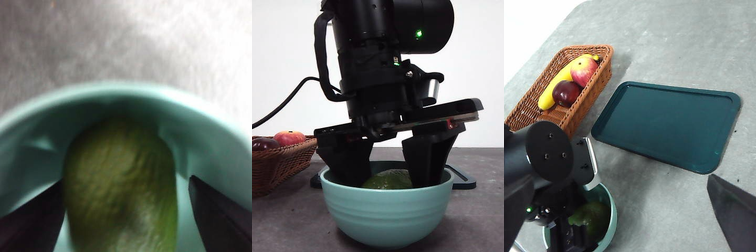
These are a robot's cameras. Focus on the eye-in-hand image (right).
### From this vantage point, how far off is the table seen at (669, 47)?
Approx. 58.2 cm

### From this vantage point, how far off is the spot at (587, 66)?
Approx. 54.8 cm

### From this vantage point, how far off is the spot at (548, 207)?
Approx. 26.2 cm

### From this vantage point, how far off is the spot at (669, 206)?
Approx. 36.5 cm

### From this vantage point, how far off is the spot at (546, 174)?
Approx. 20.9 cm

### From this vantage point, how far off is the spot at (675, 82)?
Approx. 50.5 cm

